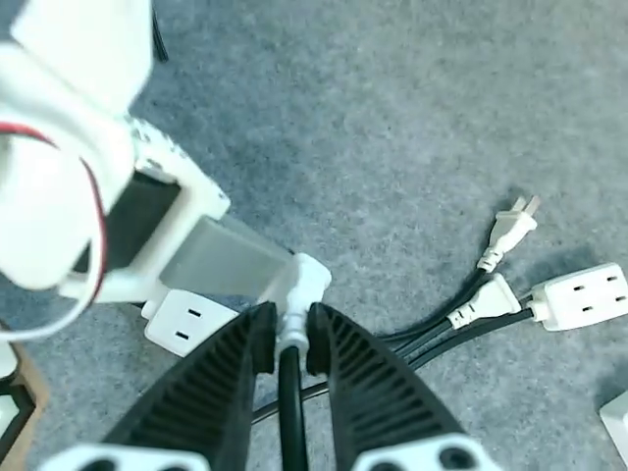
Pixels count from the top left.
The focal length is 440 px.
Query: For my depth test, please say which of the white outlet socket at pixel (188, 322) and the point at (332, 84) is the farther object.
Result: I'd go with the point at (332, 84).
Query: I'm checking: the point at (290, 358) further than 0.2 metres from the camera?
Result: No
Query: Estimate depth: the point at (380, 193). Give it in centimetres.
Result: The point at (380, 193) sits about 27.5 centimetres away.
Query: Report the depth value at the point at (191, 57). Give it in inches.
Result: Estimated at 11.2 inches.
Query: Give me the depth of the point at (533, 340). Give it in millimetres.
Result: It's about 264 millimetres away.
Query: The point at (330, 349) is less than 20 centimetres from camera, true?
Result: Yes
